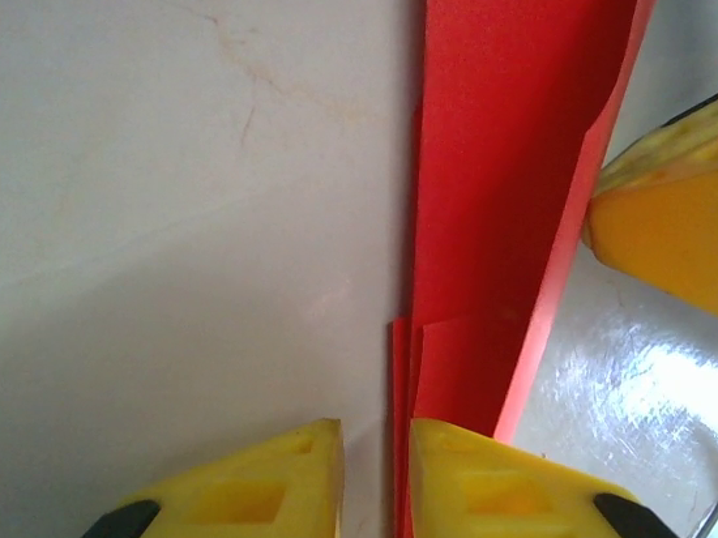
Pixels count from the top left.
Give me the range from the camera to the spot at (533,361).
12.9 cm
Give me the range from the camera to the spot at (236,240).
8.3 cm
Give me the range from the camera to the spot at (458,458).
7.5 cm
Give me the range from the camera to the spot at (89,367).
7.4 cm
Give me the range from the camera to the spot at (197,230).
7.9 cm
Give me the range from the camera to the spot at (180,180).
7.6 cm
